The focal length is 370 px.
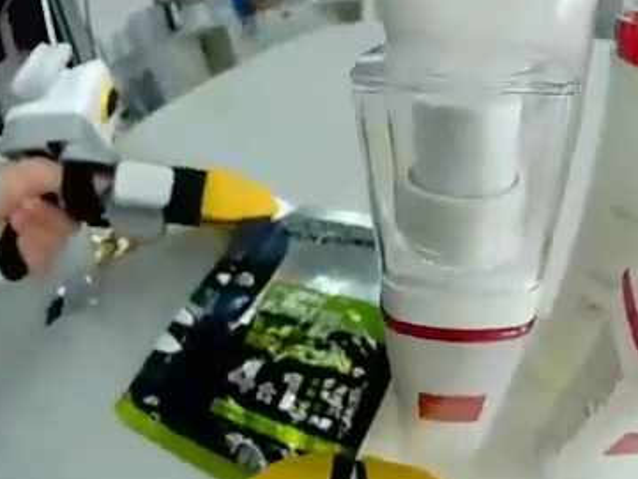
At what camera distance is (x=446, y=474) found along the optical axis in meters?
0.102

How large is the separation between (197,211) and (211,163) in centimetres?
15.7

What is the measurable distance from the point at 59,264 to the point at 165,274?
0.484 feet

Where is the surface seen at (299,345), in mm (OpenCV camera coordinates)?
(-9, 45, 156)

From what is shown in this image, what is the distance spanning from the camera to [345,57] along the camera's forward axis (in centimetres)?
56.3

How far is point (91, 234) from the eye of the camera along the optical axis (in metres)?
0.300

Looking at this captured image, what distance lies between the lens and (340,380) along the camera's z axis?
0.139 m

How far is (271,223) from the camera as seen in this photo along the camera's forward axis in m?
0.228

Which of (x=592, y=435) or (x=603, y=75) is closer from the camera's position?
(x=592, y=435)

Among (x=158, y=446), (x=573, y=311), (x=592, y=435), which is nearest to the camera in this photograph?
(x=592, y=435)

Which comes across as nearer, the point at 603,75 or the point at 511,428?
the point at 511,428

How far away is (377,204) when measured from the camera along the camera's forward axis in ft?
0.182

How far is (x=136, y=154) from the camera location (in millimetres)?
432

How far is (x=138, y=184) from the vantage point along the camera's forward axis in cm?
17.4

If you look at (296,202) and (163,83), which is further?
(163,83)

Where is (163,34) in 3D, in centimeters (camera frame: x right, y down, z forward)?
(-142.4, -188.1, 281.9)

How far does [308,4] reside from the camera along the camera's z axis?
7.028ft

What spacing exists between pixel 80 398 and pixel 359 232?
0.599 ft

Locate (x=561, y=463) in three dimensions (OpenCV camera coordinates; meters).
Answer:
(0.071, 0.064, 0.078)

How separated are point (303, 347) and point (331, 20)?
254.8 cm

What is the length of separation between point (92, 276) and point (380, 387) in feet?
0.742

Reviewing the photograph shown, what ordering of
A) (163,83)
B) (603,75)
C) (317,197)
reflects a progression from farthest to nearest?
(163,83) → (603,75) → (317,197)

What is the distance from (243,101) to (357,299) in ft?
1.285
